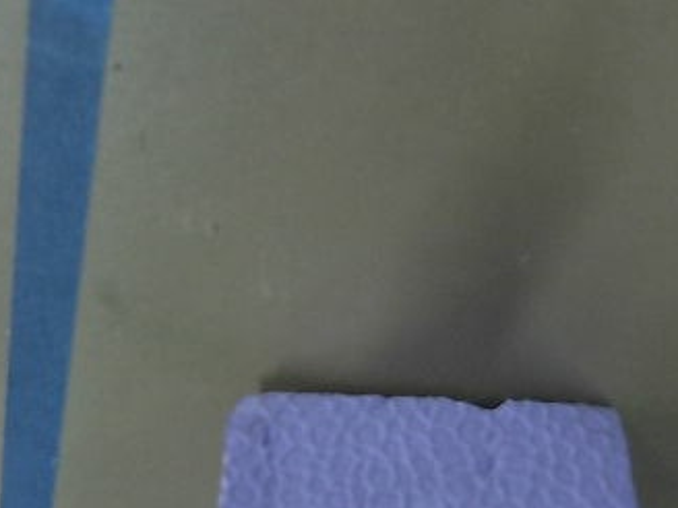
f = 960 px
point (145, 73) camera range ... 14.2 cm
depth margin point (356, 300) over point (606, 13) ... 3.3 cm
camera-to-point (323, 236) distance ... 15.5 cm
